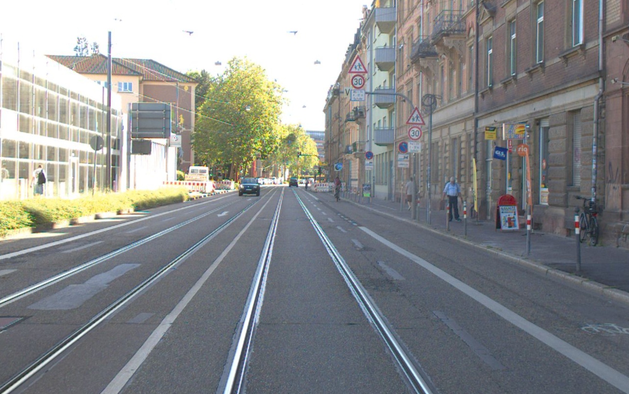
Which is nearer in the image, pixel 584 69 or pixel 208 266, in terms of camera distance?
pixel 208 266

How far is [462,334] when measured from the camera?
8.16 m

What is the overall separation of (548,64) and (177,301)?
1698 cm

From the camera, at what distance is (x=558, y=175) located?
22679 mm

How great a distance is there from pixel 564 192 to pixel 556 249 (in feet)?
15.8

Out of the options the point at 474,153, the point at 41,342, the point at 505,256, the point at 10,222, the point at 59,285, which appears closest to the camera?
the point at 41,342

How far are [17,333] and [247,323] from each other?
7.63 ft

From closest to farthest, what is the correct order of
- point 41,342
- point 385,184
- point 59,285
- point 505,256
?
point 41,342
point 59,285
point 505,256
point 385,184

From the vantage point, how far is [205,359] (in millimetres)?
6874

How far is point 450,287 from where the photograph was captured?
1178 centimetres

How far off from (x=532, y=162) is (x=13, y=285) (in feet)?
59.1

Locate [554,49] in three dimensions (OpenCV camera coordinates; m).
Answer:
(7.03, -4.11, 23.15)

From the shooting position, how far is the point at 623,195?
18.5 meters

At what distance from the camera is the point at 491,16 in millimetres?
29748

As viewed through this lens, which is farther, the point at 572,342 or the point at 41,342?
the point at 572,342

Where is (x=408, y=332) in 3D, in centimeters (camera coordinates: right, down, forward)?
(98, 134, 830)

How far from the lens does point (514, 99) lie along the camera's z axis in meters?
26.5

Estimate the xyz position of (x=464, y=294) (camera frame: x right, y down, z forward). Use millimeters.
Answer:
(2109, 1299, 11176)

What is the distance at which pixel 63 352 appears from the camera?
7.06 metres

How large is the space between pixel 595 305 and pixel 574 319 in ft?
4.02

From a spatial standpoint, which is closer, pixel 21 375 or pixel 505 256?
pixel 21 375

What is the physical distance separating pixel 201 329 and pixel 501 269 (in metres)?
8.16

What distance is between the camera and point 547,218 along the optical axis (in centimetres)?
2346
